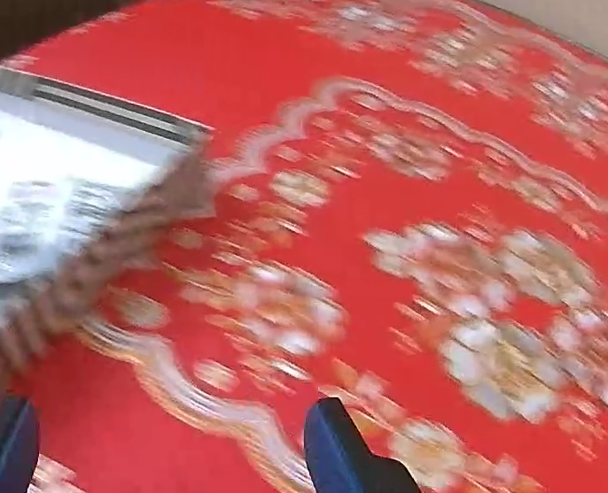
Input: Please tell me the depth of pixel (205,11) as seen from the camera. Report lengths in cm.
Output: 46.3 cm
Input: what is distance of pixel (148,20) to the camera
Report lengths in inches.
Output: 17.4 in
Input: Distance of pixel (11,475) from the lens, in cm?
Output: 8.5 cm
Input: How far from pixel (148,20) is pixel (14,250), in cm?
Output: 30.8 cm
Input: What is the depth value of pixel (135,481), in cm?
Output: 17.1 cm
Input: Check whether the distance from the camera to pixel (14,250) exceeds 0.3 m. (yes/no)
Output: no
